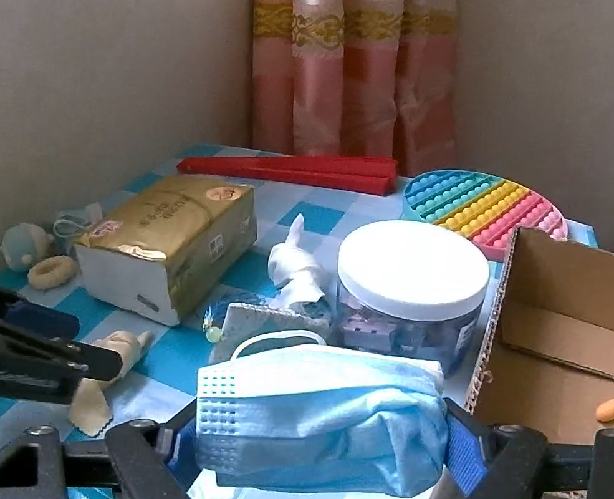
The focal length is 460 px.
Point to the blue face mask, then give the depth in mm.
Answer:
[320, 420], 110 mm

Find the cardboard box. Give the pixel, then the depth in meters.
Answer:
[582,330], 0.335 meters

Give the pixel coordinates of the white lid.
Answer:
[411, 267]

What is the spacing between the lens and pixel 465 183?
578mm

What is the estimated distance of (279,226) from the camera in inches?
19.15

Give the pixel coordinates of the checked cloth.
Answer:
(270,498)

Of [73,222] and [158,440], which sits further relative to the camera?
[73,222]

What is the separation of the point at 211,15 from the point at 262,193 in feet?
1.06

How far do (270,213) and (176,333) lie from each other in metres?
0.21

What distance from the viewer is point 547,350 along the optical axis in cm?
31.8

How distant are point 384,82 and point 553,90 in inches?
24.03

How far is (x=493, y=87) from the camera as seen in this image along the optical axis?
43.87 inches

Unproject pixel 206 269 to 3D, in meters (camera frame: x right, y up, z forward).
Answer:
(-0.081, -0.015, 0.367)

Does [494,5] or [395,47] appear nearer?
[395,47]

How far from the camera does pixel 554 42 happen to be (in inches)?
38.83

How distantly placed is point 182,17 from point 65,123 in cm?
24.3

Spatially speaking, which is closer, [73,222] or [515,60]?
[73,222]

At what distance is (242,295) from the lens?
383 millimetres

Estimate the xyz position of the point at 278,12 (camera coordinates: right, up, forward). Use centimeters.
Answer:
(-5.0, 39.5, 70.1)

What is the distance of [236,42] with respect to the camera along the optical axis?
0.73 metres

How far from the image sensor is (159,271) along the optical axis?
0.32 metres
